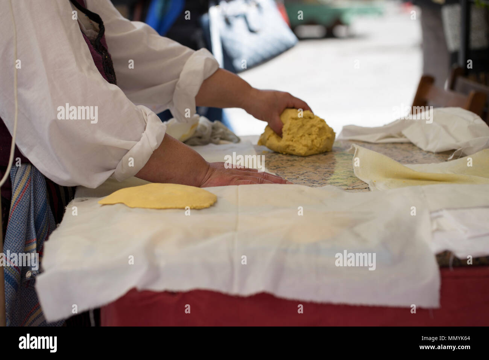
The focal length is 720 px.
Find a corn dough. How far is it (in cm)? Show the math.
Position in the image: (161, 196)
Opposite edges: (100, 200), (216, 197)
Apparent span = √((216 - 100)² + (200 - 197)²) = 116 px
Actual span ≈ 19.6 cm
Depth = focal length · actual span / apparent span = 720 · 19.6 / 116 = 121.7 cm
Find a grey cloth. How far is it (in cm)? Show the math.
Position in the image: (211, 133)
Opposite edges: (185, 141), (234, 133)
Apparent span = √((234 - 185)² + (141 - 133)²) = 50 px
Actual span ≈ 12.9 cm
Depth = focal length · actual span / apparent span = 720 · 12.9 / 50 = 185.8 cm
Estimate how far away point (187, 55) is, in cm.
171.8
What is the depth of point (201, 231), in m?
1.125
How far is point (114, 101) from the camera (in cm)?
124.3
